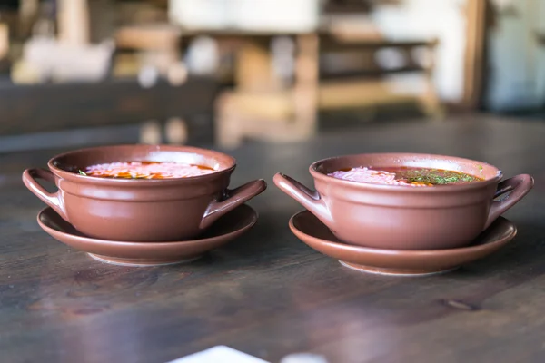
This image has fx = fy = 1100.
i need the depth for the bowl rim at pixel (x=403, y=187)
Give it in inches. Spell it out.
Twenty-nine inches

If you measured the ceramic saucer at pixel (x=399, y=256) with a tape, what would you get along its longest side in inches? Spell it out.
Six inches

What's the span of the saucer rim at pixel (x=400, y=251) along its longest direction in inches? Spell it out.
Six inches

